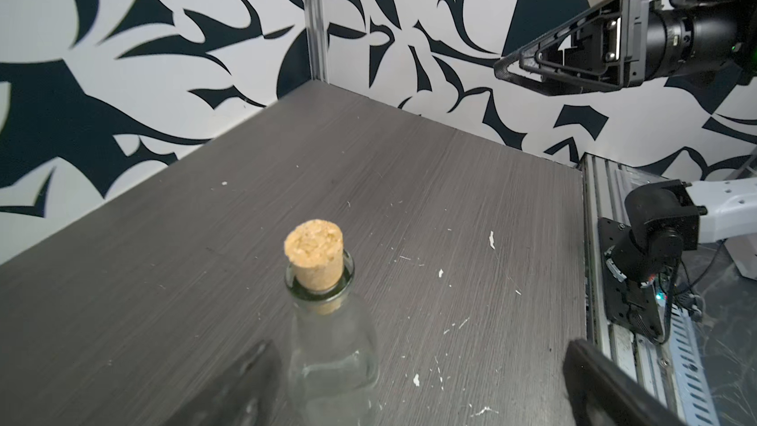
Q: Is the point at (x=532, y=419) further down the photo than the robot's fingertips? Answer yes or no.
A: Yes
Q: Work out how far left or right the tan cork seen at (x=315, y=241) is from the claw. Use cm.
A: left by 4.6
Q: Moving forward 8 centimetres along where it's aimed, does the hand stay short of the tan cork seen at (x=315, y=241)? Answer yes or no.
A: No
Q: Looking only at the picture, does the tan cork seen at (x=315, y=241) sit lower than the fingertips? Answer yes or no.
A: No
